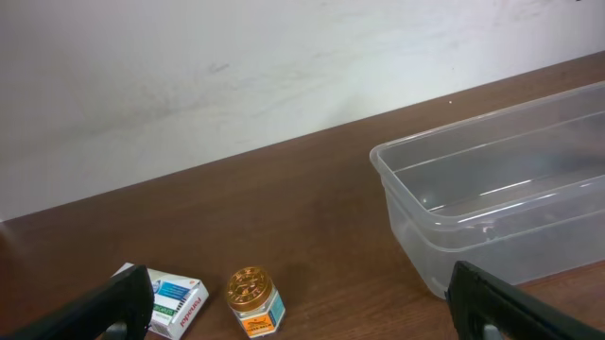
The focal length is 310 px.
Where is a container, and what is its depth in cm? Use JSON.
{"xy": [494, 178], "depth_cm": 34.8}
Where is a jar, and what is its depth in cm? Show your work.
Position in the image: (252, 294)
Endpoints: (235, 313), (276, 290)
Apparent size = sqrt((276 - 235)^2 + (313 - 290)^2) = 47 px
Physical size: about 3.8 cm
Depth = focal length * physical size / apparent size = 310 * 3.8 / 47 = 25.1 cm
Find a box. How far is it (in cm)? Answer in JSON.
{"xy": [180, 291], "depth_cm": 30.2}
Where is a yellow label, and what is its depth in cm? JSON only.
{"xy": [259, 325], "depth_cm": 26.2}
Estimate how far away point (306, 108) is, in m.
0.611
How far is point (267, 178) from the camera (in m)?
0.518
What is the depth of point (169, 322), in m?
0.279
